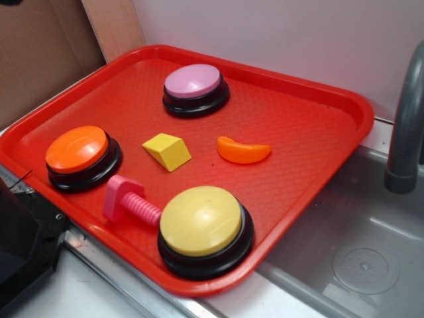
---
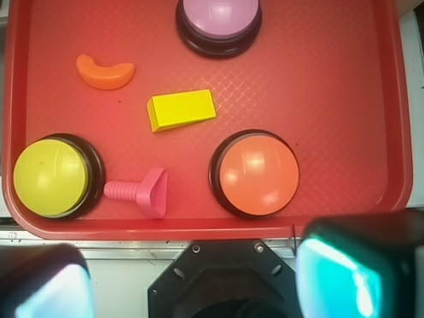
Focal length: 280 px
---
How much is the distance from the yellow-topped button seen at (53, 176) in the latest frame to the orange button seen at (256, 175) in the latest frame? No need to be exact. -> 0.19 m
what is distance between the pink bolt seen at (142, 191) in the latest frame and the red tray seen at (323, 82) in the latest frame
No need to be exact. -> 0.21 m
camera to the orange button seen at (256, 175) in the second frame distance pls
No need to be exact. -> 0.26 m
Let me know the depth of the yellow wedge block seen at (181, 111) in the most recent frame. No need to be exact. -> 0.27 m
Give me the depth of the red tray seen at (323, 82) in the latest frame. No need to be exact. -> 0.29 m
